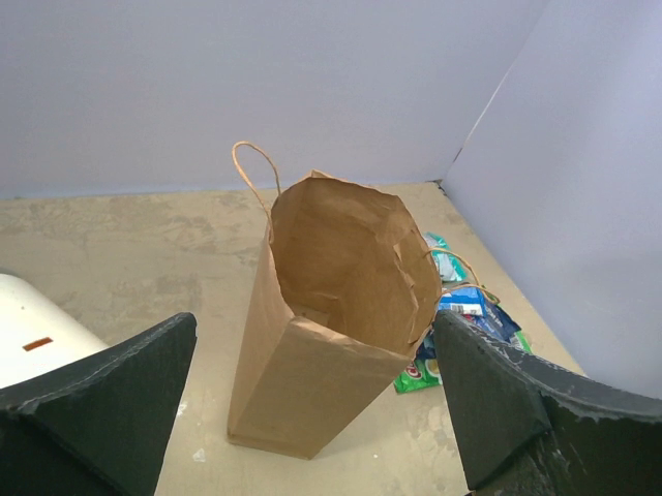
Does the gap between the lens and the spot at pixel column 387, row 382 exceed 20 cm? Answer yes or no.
yes
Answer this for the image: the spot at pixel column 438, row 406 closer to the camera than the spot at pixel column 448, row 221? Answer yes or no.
yes
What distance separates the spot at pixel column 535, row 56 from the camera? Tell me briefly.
Around 91.2 cm.
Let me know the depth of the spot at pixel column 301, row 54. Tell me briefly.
The camera is 73.9 cm from the spot at pixel column 301, row 54.
